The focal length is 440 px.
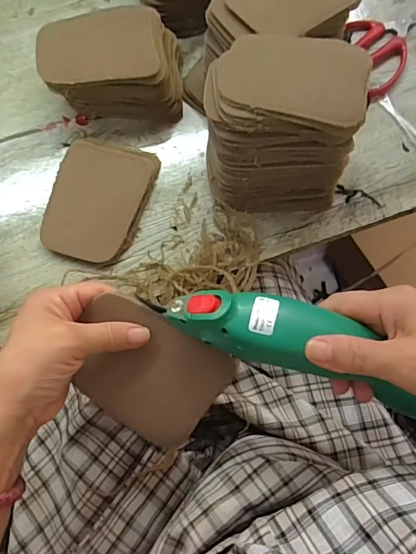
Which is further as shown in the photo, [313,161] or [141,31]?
[141,31]

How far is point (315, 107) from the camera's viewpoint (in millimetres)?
349

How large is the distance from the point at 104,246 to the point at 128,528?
0.805 ft

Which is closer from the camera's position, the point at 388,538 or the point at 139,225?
the point at 388,538

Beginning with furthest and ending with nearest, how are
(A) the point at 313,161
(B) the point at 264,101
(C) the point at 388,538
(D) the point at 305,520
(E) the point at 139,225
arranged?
(E) the point at 139,225, (A) the point at 313,161, (B) the point at 264,101, (D) the point at 305,520, (C) the point at 388,538

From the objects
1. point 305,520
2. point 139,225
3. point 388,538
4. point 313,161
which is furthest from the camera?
point 139,225

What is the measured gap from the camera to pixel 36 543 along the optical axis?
38.6 cm

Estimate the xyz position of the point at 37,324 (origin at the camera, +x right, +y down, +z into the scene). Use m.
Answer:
(-0.109, 0.030, 0.284)

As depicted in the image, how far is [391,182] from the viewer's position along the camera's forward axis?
1.540 feet

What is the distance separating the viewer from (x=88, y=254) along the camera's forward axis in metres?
0.427

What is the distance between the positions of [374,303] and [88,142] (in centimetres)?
33.2

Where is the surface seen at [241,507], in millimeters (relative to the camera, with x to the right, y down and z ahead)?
(24, 161, 310)

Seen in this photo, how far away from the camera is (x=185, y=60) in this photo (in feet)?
1.674

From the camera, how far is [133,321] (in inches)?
12.53

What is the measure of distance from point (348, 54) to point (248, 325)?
253mm

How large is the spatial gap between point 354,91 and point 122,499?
38.2 cm

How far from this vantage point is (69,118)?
0.484m

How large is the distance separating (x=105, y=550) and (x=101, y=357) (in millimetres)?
158

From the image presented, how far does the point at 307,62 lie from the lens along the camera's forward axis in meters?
0.367

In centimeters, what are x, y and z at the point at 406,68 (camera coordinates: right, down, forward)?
(23.2, -24.4, 51.8)

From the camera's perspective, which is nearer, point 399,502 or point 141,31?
point 399,502

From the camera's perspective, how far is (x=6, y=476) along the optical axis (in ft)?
0.917

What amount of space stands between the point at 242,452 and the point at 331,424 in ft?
0.308
